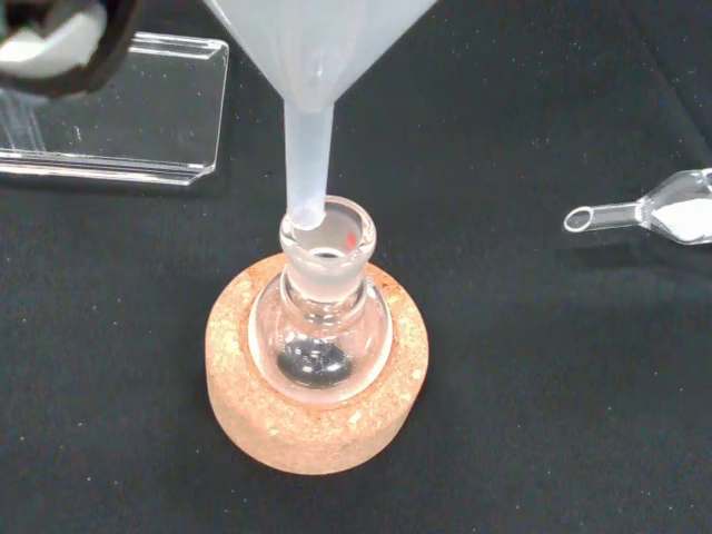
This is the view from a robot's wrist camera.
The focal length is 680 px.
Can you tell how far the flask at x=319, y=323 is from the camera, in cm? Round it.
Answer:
Around 21 centimetres
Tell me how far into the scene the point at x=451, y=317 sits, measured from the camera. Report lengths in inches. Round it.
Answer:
Around 11 inches
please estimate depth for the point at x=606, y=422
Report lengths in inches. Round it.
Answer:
Around 11 inches
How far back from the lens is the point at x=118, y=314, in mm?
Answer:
Around 265 millimetres
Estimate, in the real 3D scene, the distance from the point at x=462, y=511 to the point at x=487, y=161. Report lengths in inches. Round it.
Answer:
Around 7 inches
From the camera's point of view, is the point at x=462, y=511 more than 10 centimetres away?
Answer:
Yes
